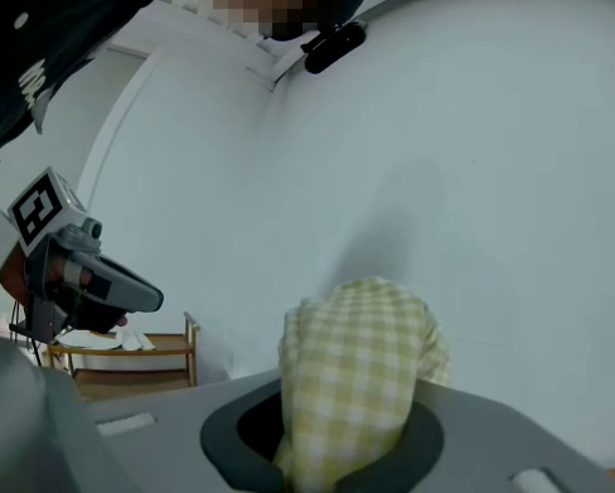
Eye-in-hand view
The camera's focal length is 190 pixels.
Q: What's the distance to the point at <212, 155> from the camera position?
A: The depth is 1218 millimetres.
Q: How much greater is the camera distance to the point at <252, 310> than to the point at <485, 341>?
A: Something like 728 millimetres.
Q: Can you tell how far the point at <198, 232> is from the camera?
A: It's roughly 1117 millimetres from the lens.
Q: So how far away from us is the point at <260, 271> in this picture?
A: The camera is 991 millimetres from the point at <260, 271>.
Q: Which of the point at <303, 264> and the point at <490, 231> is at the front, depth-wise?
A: It looks like the point at <490, 231> is nearer.
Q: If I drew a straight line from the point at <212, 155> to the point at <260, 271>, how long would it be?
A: Roughly 886 millimetres.
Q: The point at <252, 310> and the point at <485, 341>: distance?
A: Roughly 1005 millimetres in a straight line.
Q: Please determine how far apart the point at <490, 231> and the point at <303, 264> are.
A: 621 millimetres
